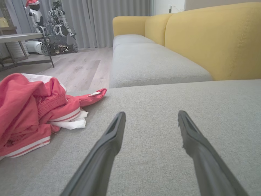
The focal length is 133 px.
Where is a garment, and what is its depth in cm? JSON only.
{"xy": [23, 114], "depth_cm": 21.3}
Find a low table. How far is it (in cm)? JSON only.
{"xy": [9, 38], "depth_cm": 137.6}
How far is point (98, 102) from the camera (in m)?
0.375
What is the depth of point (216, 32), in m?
0.737
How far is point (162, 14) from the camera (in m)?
1.726
